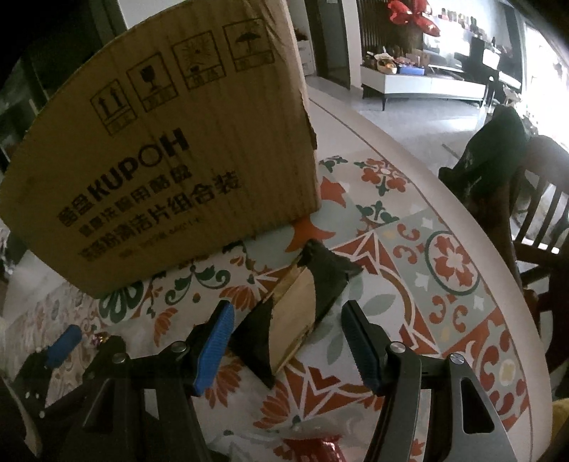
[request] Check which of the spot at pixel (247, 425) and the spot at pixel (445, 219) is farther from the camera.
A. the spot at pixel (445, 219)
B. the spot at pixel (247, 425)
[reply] A.
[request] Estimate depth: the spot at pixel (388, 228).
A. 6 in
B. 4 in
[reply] A.
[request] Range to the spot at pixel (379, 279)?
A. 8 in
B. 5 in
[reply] B.
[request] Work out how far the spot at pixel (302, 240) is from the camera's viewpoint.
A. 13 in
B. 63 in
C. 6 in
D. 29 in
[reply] C.
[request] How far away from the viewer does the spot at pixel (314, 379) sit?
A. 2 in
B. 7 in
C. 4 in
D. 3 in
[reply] C.
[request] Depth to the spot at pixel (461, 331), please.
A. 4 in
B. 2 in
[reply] A.
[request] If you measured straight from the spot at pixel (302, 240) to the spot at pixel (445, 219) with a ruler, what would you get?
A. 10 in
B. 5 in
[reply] B.
